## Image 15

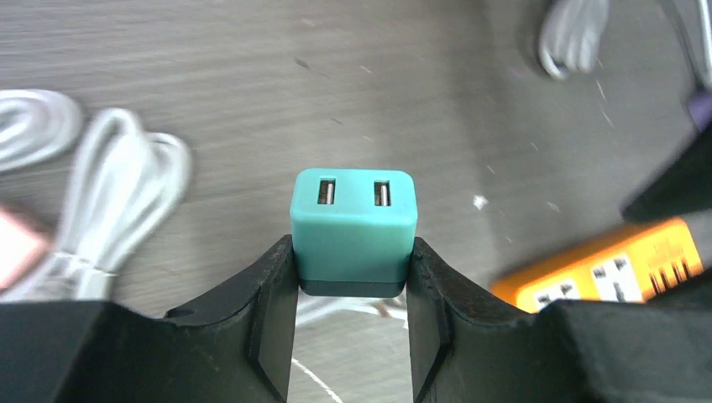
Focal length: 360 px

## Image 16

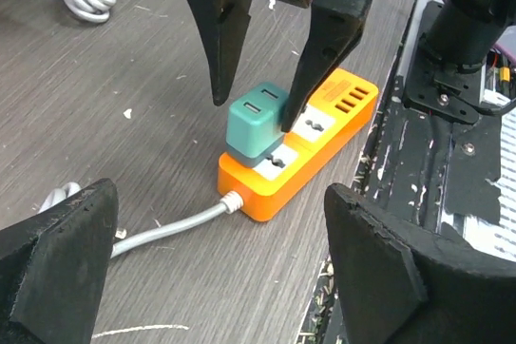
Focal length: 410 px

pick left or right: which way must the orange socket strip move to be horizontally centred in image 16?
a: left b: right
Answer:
a
